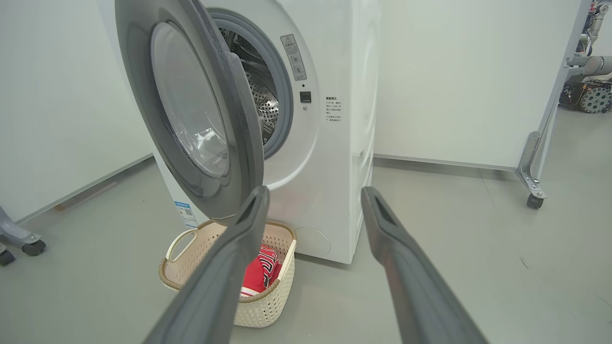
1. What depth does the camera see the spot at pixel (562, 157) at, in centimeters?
104.7 centimeters
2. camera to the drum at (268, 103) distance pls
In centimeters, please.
50.9 centimeters
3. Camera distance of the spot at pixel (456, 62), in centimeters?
78.4 centimeters
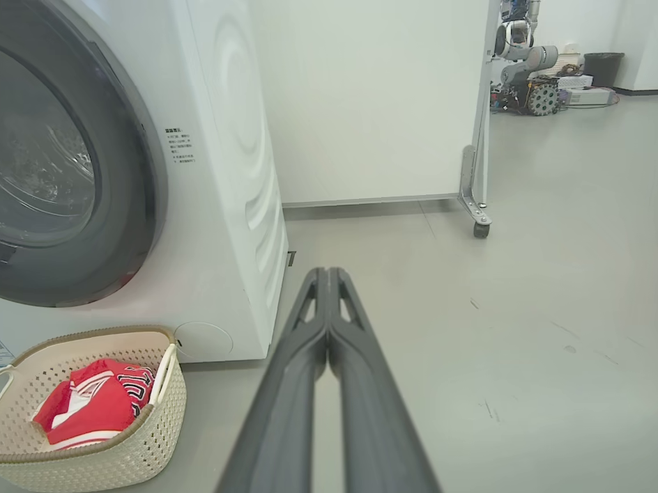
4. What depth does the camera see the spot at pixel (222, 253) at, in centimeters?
52.5 centimeters
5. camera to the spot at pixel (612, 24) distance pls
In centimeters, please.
235.3 centimeters
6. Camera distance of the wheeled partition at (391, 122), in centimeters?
99.6 centimeters
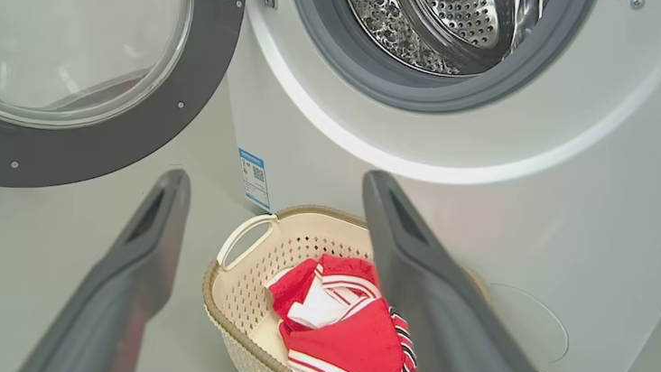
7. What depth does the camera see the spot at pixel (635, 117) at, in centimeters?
37.7 centimeters
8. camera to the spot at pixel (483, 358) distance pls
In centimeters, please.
7.2 centimeters
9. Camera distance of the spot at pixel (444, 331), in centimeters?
7.8 centimeters
